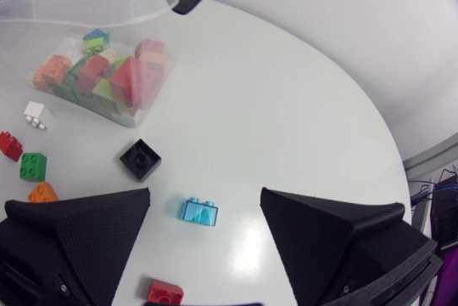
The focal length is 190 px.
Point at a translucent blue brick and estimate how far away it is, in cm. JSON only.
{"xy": [198, 211], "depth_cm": 17.5}
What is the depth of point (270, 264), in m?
0.194
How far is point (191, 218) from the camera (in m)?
0.171
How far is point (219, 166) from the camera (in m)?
0.228
